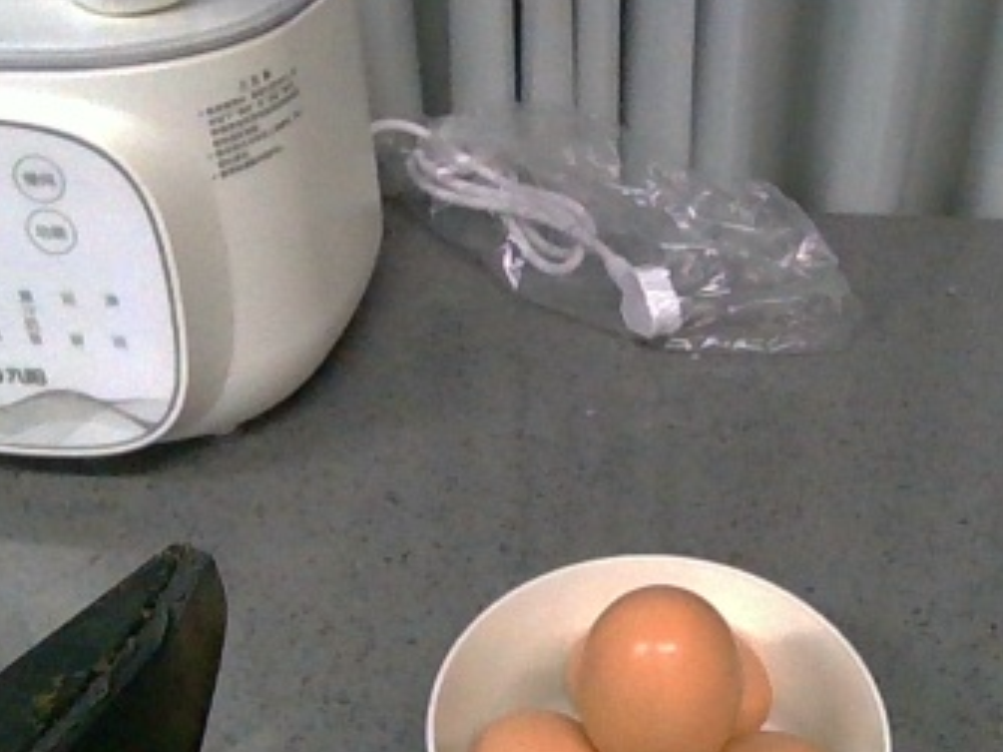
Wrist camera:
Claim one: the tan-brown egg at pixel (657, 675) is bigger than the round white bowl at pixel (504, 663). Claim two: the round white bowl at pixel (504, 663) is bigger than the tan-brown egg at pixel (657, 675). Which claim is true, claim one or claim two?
claim two
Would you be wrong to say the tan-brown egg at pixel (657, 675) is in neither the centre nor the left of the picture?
no
